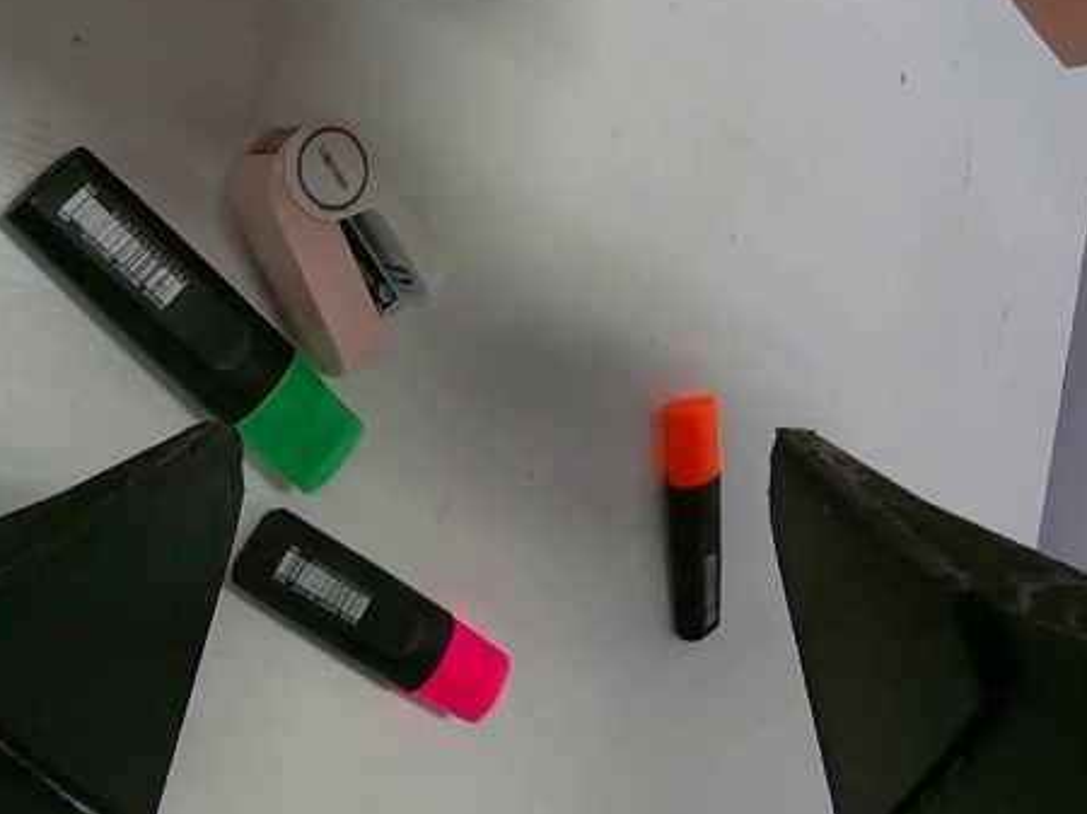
A grasp on the green highlighter at <78, 216> requires a jaw opening of about 0.026 metres.
Along the camera's viewing axis, the green highlighter at <78, 216> is 0.211 metres out.
Measured end to end, the green highlighter at <78, 216> is approximately 0.103 metres.
